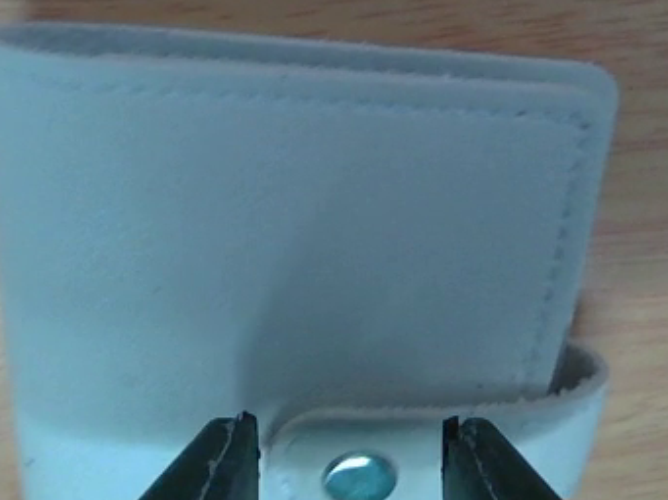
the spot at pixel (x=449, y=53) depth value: 9.7 cm.
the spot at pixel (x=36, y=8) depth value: 9.5 cm.
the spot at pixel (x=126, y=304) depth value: 9.7 cm.
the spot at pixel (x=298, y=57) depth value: 8.6 cm.
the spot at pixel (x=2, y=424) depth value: 12.6 cm.
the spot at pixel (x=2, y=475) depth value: 13.1 cm.
